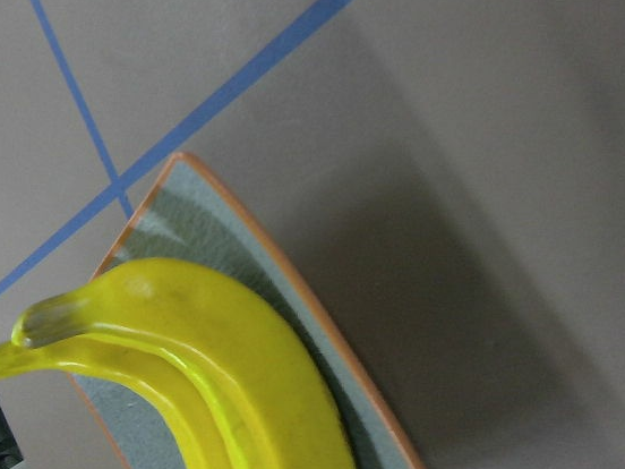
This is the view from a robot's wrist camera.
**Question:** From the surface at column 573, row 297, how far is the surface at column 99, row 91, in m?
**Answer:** Just about 0.305 m.

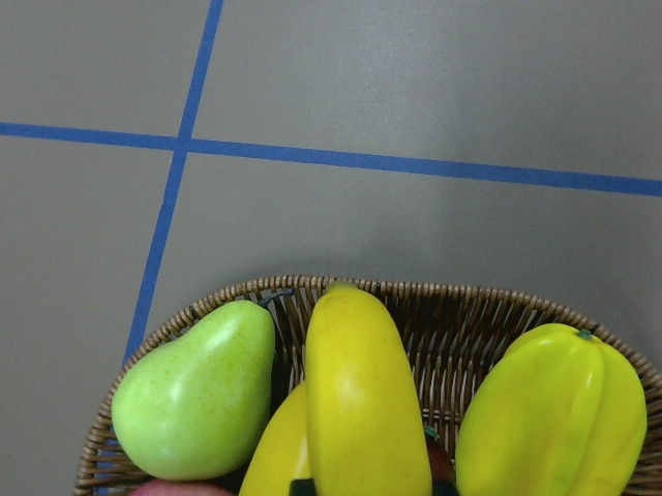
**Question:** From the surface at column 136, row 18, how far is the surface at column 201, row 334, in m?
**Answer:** Just about 0.269 m.

